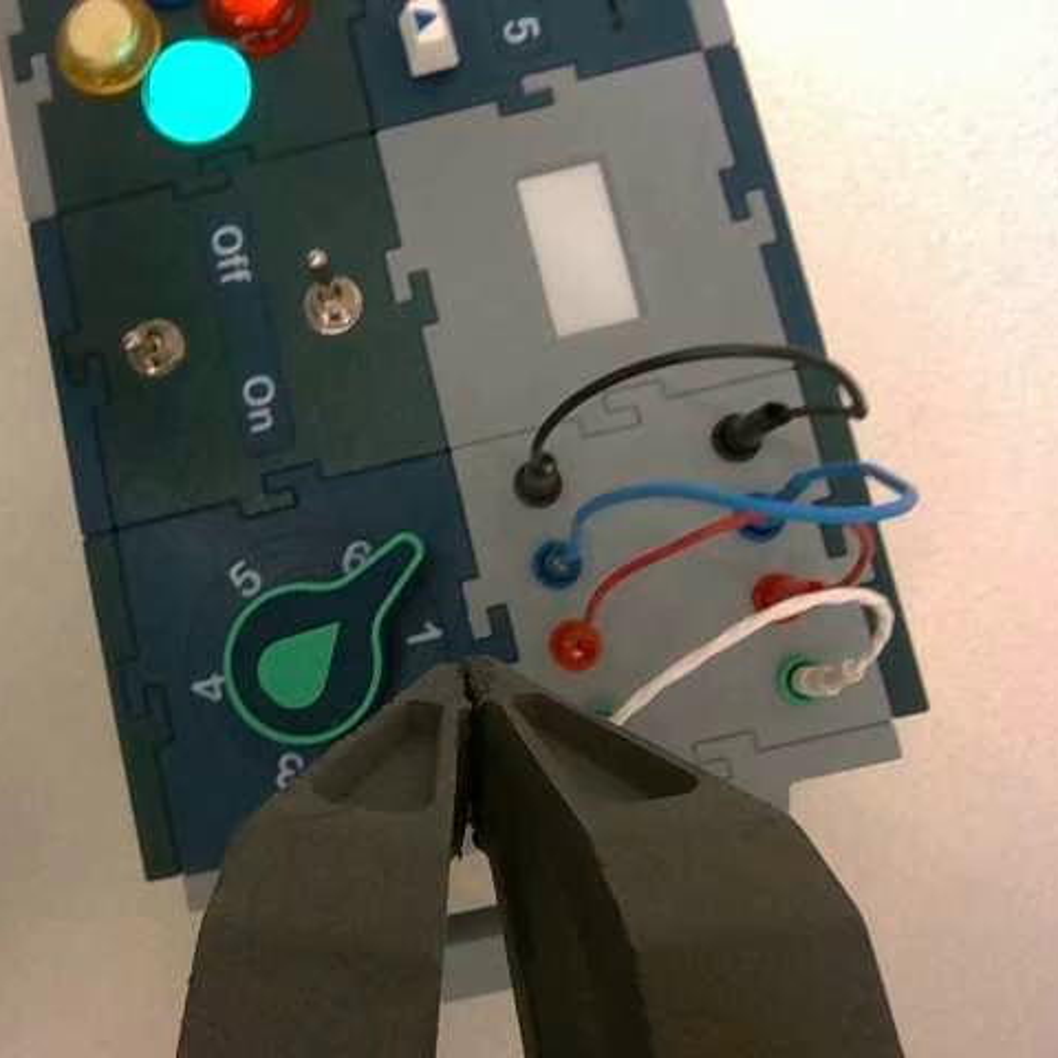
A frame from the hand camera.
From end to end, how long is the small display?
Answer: 4.8 cm
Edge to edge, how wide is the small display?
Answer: 2.5 cm
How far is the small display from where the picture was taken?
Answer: 27.0 cm
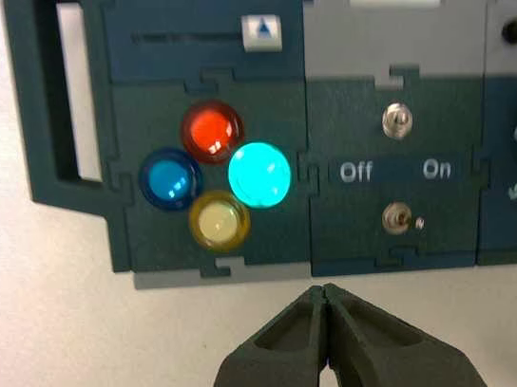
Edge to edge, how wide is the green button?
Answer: 3.4 cm
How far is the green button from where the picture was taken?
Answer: 22.0 cm
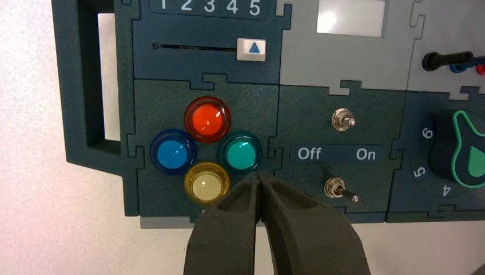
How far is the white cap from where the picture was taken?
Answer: 15.5 cm
